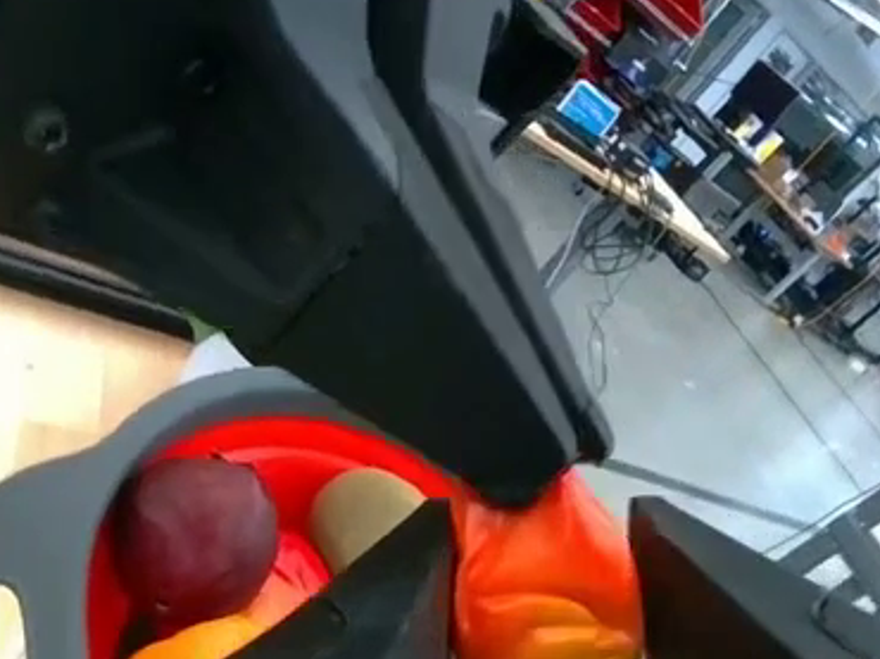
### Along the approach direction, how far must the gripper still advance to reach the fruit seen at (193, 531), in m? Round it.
0.08 metres

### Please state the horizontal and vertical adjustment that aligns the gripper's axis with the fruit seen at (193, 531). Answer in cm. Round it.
left 8 centimetres; down 5 centimetres

